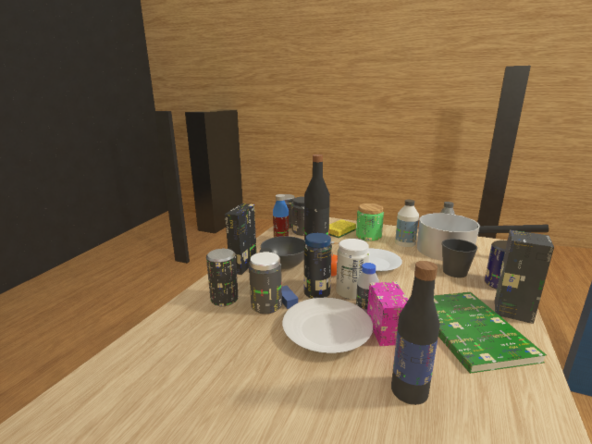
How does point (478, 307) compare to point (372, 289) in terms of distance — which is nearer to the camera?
point (372, 289)

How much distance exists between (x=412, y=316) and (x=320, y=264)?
0.311 meters

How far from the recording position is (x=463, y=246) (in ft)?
3.170

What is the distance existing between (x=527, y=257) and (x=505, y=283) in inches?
2.86

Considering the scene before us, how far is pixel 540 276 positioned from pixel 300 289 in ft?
1.710

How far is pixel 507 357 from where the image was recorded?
626mm

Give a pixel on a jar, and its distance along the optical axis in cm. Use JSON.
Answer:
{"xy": [369, 222], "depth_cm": 114.5}

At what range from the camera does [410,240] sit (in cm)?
111.8

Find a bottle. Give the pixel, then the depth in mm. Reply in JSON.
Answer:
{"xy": [316, 201], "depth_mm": 1004}

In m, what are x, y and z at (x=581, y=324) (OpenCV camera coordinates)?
(1.340, 0.480, 1.638)

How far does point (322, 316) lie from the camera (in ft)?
2.516

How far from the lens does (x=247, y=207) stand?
956 millimetres

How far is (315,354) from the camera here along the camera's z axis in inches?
26.01

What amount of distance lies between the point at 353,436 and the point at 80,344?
210.6 cm

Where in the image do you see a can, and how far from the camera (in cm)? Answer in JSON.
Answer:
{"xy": [222, 277], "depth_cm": 78.3}

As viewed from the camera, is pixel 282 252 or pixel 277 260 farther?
pixel 282 252

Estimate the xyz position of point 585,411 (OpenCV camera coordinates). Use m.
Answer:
(1.337, 0.872, 1.608)

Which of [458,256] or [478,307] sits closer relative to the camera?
[478,307]

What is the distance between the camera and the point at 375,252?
1.057 m

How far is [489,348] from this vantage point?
64.9 cm
